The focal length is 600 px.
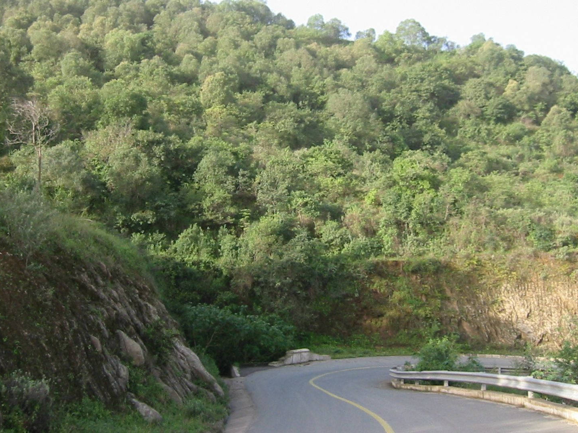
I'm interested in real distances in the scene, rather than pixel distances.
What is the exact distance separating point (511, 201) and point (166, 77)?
32334mm

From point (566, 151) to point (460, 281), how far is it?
28.8m

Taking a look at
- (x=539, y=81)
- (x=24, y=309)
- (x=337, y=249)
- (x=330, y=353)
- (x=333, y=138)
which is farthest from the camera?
(x=539, y=81)

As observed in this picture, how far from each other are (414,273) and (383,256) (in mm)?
2230

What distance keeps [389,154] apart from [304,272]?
64.9ft

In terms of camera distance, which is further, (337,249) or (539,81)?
(539,81)

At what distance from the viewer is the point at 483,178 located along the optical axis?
160 feet

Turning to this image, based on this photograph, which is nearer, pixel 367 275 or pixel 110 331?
pixel 110 331

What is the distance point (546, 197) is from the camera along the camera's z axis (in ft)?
156

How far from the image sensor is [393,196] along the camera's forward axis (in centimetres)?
4197

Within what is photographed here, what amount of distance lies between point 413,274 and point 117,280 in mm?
25925

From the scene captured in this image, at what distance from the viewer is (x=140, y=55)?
209 feet

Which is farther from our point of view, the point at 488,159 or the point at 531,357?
the point at 488,159

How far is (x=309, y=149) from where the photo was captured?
49245 millimetres

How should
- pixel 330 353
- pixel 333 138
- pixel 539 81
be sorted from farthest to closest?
pixel 539 81 → pixel 333 138 → pixel 330 353

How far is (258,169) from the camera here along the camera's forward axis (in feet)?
139

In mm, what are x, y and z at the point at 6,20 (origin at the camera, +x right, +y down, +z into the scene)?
(-30695, -21320, 64580)

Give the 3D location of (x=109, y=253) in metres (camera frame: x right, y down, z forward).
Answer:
(-5.31, 1.11, 17.71)

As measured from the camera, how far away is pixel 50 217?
45.0 feet

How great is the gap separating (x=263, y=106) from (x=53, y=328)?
47742 millimetres

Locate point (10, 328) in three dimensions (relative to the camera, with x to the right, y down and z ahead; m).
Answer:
(-4.39, 1.76, 9.37)

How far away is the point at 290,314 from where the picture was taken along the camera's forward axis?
35.1m

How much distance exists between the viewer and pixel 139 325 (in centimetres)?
1473
